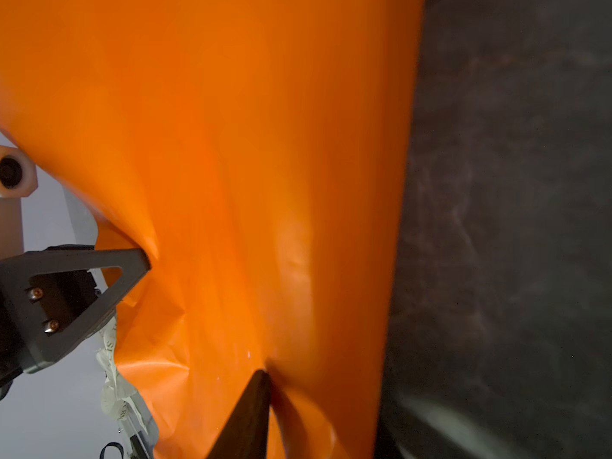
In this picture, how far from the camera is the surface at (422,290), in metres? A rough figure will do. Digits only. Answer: 0.07
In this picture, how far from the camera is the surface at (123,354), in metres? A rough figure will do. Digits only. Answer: 0.19
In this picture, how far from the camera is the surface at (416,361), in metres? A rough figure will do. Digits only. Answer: 0.08
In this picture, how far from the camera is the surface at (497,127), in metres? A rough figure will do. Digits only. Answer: 0.05
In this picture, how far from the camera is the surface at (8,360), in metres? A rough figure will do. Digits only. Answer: 0.17
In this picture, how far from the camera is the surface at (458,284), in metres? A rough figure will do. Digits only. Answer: 0.07
